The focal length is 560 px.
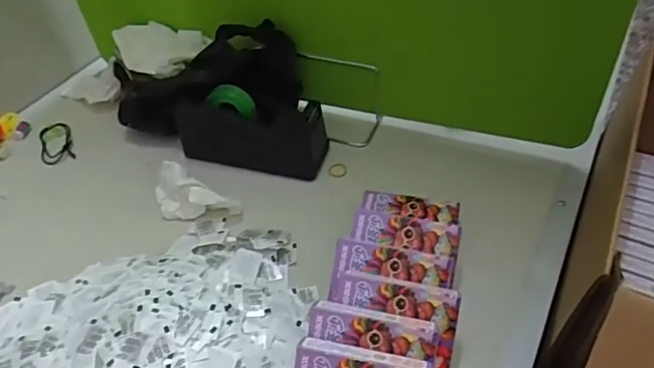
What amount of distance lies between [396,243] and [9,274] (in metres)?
0.352

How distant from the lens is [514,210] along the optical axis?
54.2 cm

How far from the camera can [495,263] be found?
0.514 meters

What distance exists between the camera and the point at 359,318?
1.297 feet

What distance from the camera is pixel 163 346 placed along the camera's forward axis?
0.402 m

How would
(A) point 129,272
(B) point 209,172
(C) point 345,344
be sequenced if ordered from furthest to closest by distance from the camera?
1. (B) point 209,172
2. (A) point 129,272
3. (C) point 345,344

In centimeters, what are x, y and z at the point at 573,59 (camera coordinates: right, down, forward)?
(22.7, -11.5, 51.7)

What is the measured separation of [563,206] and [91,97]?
54.6 centimetres

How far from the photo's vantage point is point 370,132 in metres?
0.630

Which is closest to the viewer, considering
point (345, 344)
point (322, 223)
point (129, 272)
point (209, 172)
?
point (345, 344)

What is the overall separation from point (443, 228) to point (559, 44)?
0.216m

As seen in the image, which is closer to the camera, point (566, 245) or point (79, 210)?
point (566, 245)

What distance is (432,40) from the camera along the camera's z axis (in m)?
0.640

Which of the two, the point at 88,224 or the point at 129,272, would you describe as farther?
the point at 88,224

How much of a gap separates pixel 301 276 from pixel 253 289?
0.151 feet

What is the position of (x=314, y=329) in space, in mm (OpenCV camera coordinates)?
(-9, 105, 403)

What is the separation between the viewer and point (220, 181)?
0.584 meters

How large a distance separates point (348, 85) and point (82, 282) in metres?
0.331

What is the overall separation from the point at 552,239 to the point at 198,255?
0.324 m

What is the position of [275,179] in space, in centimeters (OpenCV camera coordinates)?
(-5.4, -0.5, 58.7)

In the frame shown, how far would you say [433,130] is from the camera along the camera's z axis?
63.2cm

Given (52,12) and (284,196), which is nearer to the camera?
(284,196)

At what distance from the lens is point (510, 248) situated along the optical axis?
0.520 m
